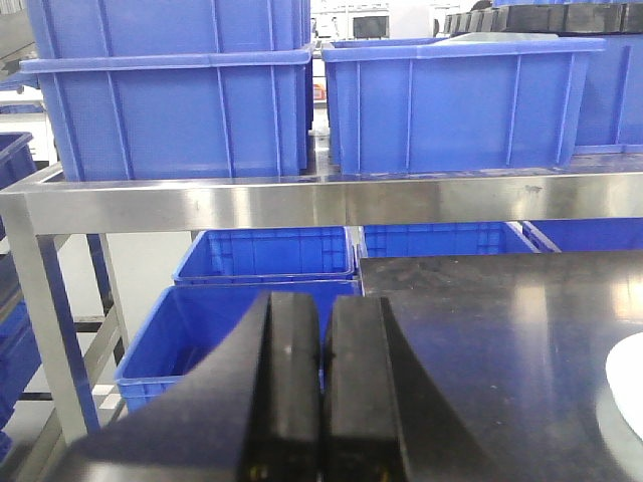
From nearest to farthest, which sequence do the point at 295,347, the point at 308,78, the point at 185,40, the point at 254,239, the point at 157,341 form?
the point at 295,347, the point at 185,40, the point at 308,78, the point at 157,341, the point at 254,239

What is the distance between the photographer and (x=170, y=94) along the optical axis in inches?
25.27

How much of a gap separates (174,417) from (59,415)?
831 millimetres

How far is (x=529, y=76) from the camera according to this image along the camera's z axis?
0.64m

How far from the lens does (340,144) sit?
677 mm

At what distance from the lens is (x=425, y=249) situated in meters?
1.41

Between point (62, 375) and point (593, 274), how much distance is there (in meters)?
0.73

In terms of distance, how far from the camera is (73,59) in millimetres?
611

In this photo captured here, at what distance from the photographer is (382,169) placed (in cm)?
68.0

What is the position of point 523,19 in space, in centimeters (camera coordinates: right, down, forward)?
(32.2, -30.0, 74.8)

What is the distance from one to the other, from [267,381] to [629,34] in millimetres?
807

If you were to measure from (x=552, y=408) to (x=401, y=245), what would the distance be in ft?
3.33

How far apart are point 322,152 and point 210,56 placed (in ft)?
0.83

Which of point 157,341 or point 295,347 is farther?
point 157,341

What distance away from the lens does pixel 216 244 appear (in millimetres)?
1435

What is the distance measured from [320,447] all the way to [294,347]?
0.89 inches

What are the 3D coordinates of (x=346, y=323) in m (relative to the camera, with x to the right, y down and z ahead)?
(0.007, 0.022, 0.102)

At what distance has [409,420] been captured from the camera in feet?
0.25

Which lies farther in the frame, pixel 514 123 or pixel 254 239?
pixel 254 239

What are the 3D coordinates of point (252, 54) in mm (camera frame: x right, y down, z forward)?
(-70, -202, 608)

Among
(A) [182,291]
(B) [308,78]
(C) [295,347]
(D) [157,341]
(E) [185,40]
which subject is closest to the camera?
(C) [295,347]

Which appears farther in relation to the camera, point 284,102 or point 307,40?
point 307,40

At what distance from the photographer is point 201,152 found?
670mm
